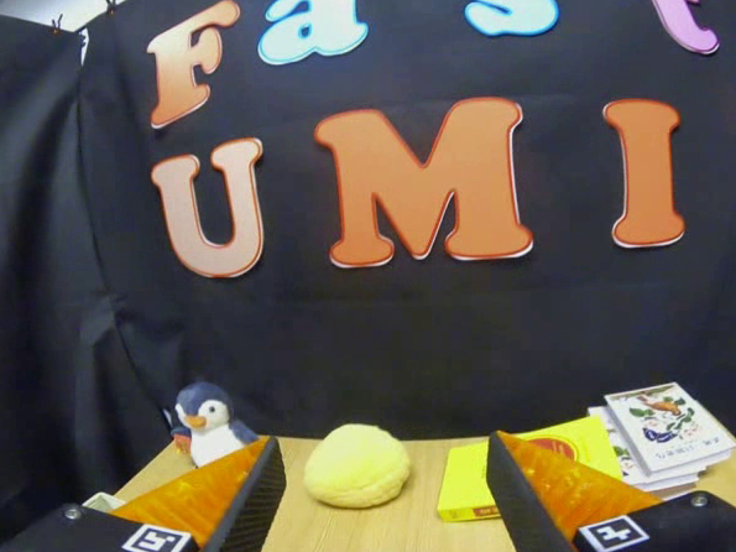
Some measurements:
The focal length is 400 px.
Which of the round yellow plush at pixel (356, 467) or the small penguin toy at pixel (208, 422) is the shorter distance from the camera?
the round yellow plush
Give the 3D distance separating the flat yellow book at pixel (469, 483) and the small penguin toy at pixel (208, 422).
roughly 17.5 inches
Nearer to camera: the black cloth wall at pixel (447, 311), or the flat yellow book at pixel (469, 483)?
the flat yellow book
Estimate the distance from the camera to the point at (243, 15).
roughly 28.8 inches
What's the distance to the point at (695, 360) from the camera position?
roughly 23.9 inches
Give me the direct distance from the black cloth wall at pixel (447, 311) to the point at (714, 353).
roughly 23.1 inches
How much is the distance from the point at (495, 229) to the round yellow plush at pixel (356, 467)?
roughly 19.6 inches
